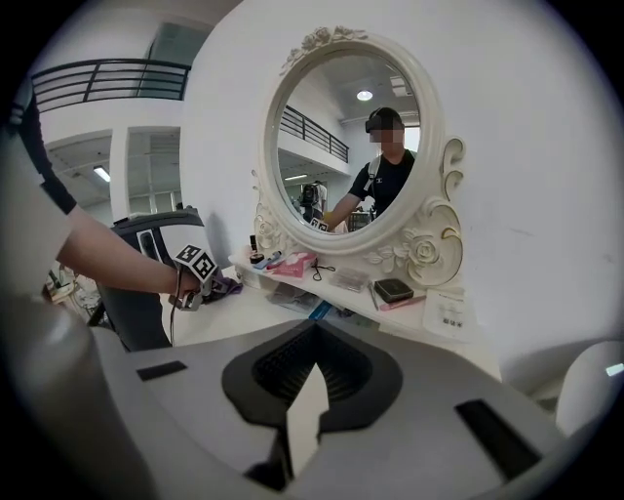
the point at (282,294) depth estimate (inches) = 17.1
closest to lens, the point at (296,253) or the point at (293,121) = point at (296,253)
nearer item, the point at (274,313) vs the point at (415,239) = point at (415,239)
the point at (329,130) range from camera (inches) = 158.6
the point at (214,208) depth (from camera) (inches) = 33.2
